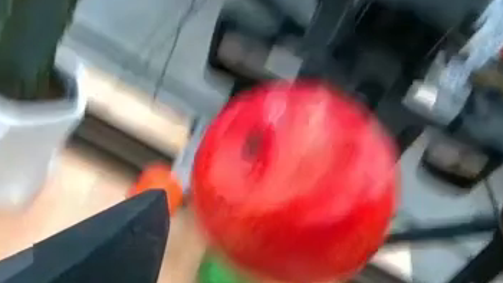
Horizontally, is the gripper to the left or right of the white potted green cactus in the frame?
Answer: Right.
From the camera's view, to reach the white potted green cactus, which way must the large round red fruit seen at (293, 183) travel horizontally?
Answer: Left.
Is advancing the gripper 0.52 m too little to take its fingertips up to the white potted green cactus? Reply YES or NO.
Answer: NO.
